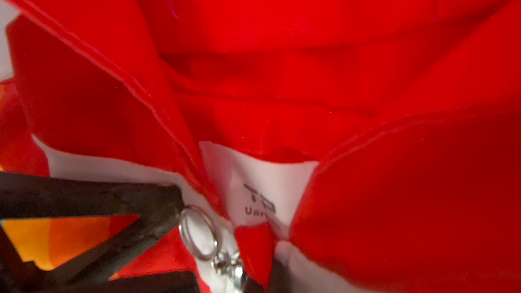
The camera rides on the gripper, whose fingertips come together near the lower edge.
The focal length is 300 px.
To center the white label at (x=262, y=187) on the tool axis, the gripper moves 0.4 centimeters to the left and 2.5 centimeters up.
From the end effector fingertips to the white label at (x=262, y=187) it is 2.8 centimeters.
